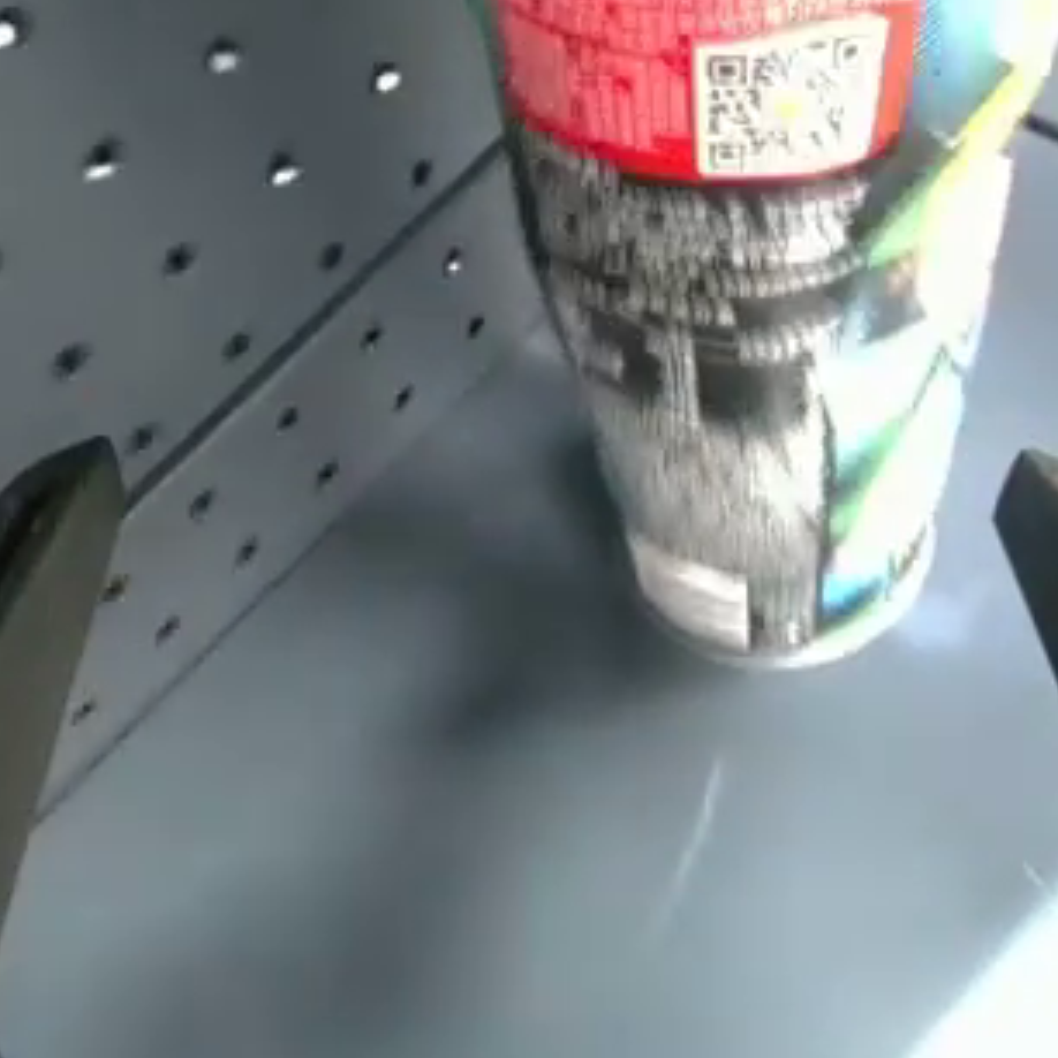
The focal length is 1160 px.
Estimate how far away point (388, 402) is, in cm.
26.2
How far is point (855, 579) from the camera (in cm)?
19.9
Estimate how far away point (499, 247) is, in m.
0.258
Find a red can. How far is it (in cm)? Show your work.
Position in the image: (703, 25)
Endpoints: (503, 46), (911, 46)
Apparent size = 911 - 503 = 408 px
Real size ≈ 3.9 cm
Distance from the camera = focal length · real size / apparent size = 1160 · 3.9 / 408 = 11.1 cm
